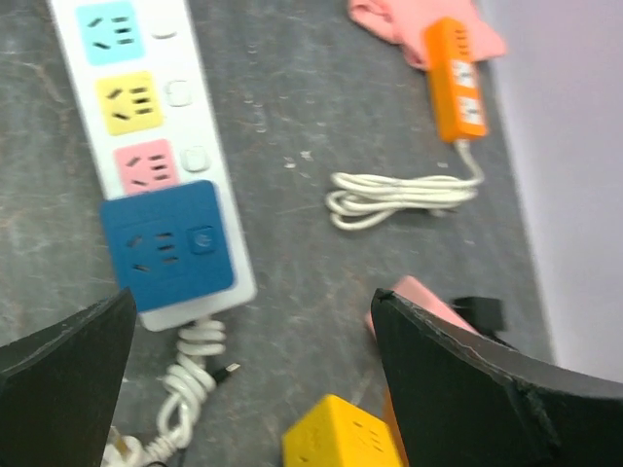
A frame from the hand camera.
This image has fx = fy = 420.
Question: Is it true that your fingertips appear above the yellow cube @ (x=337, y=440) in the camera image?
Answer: yes

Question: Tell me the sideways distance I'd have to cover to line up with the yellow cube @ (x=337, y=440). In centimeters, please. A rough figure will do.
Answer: right: 5

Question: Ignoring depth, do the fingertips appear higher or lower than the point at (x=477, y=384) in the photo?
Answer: higher

